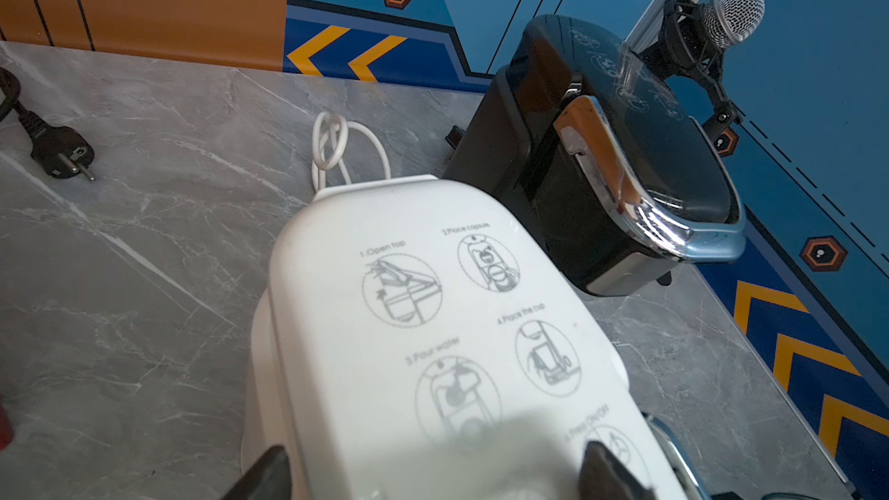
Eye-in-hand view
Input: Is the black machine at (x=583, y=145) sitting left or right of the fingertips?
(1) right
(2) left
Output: (1)
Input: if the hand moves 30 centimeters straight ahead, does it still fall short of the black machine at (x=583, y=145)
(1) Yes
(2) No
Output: (2)
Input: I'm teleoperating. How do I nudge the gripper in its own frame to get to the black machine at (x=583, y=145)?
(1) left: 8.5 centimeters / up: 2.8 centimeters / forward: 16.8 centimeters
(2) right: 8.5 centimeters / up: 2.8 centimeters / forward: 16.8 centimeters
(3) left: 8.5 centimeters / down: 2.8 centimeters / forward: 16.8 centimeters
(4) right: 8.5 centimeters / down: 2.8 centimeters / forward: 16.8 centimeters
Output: (2)
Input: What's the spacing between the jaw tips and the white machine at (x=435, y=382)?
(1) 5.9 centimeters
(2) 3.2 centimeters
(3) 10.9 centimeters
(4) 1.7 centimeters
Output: (4)
